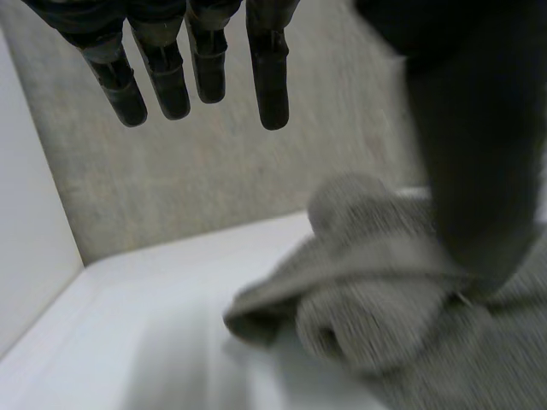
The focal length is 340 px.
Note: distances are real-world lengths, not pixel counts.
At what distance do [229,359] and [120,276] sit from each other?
314 mm

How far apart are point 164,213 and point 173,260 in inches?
4.74

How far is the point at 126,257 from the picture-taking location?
603mm

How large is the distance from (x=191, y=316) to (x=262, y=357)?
0.119 metres

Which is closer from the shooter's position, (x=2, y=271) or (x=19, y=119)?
(x=2, y=271)

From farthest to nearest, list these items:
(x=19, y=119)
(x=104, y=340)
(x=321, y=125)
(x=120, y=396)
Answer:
(x=321, y=125), (x=19, y=119), (x=104, y=340), (x=120, y=396)

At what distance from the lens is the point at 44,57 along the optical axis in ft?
1.760

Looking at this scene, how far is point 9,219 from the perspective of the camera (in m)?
0.425

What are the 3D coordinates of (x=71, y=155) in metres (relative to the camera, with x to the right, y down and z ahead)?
(-0.350, -0.090, 0.575)

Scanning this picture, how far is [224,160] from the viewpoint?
62.7 cm

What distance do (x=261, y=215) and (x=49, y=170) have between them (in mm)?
375

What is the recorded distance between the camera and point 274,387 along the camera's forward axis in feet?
0.794

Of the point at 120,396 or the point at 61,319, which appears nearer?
the point at 120,396

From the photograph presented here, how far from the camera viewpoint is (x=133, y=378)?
11.03 inches

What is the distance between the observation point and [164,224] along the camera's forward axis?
0.632 meters

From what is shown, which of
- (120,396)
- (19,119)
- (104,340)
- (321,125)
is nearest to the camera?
(120,396)

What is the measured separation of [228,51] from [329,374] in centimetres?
53.9

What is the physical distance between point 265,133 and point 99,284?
0.378m

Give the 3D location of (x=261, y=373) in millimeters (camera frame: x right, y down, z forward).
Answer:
(-10, 128, 258)

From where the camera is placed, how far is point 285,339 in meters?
0.294

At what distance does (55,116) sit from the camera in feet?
1.829

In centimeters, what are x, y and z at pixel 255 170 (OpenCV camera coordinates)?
(-3.7, -7.2, 64.3)

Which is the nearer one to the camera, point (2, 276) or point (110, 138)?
point (2, 276)
